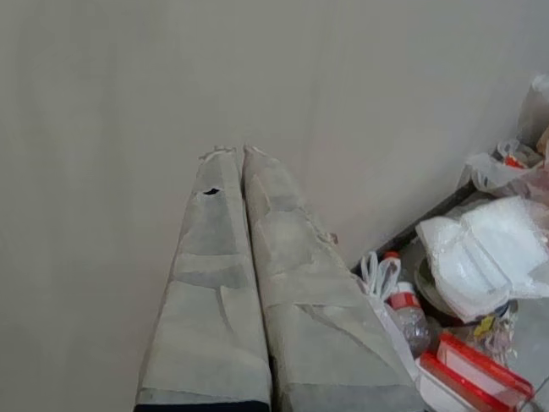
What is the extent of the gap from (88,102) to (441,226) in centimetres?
83.1

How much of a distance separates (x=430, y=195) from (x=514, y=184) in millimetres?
230

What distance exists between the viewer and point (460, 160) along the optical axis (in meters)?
1.228

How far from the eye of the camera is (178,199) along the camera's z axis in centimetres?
60.5

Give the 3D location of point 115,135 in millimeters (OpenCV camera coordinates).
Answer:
(-145, -64, 488)

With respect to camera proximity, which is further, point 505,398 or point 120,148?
point 505,398

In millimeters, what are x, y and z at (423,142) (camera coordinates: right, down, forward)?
(257, -112, 1020)

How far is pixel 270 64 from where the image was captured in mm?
589

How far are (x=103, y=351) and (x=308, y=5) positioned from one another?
0.478m

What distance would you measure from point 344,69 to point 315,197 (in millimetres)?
217

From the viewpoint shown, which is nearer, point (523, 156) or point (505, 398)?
point (505, 398)

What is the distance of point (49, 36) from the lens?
0.385 meters

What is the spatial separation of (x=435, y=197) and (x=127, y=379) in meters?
0.783

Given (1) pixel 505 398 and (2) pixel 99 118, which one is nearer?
(2) pixel 99 118

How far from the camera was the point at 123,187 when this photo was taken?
532mm

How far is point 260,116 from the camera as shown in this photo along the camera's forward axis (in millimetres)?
628

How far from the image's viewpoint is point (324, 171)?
81.8 centimetres

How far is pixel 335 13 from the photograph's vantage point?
619 millimetres

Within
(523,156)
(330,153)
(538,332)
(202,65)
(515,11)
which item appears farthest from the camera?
(523,156)

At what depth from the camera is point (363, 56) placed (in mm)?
710

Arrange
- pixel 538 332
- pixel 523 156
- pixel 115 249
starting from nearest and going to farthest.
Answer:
1. pixel 115 249
2. pixel 538 332
3. pixel 523 156

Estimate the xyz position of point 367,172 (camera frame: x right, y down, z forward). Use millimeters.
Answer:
(146, -55, 923)

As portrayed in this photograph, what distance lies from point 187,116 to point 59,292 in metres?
0.228
